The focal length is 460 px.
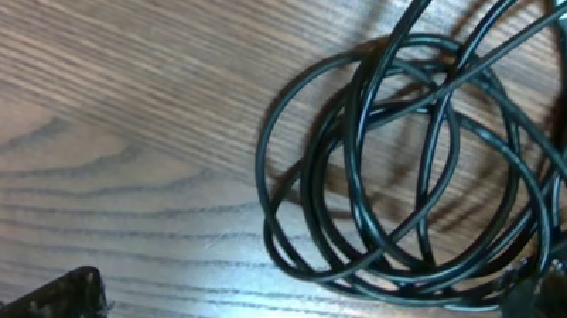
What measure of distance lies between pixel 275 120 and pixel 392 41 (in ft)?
0.183

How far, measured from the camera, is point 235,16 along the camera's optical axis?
0.178 meters

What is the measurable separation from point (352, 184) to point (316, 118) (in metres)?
0.034

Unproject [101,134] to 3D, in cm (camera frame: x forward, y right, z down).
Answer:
(19.3, -7.3, -1.0)

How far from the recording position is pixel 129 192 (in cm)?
20.0

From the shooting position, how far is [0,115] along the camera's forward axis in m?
0.192

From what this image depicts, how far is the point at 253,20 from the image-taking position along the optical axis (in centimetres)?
17.8

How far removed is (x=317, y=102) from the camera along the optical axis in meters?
0.186

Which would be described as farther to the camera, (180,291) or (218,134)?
(180,291)

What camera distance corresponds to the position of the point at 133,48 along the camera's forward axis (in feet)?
0.599

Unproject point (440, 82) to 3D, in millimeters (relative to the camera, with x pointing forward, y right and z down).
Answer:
(181, 64, -31)

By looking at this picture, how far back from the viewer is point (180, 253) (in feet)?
0.680

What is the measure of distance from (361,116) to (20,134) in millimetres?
136

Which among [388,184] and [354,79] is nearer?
[354,79]

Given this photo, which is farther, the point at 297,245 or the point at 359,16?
the point at 297,245

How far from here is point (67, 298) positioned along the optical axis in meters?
0.086

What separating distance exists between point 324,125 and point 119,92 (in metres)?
0.082

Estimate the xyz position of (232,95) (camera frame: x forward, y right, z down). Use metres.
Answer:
(0.187, -0.020, -0.026)

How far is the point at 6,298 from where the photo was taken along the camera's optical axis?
0.216 meters

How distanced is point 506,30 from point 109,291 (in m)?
0.203
